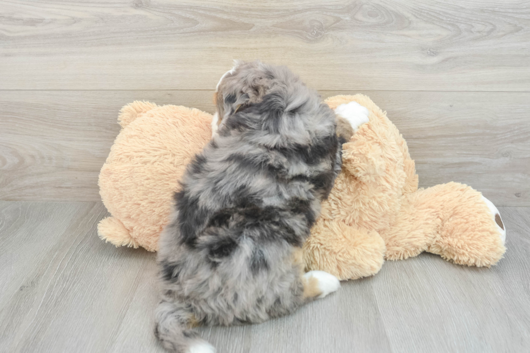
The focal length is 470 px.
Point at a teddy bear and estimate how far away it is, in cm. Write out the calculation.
Pixel: (347, 214)
Edge pixels: (107, 162), (503, 224)
Size in pixels = √((503 - 107)² + (224 - 162)²) = 401 px
True size ≈ 60.0 cm
Distance = focal length · true size / size in pixels = 470 · 60.0 / 401 = 70.3 cm
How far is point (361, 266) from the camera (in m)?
0.653
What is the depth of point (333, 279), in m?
0.647
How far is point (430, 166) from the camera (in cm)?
83.3
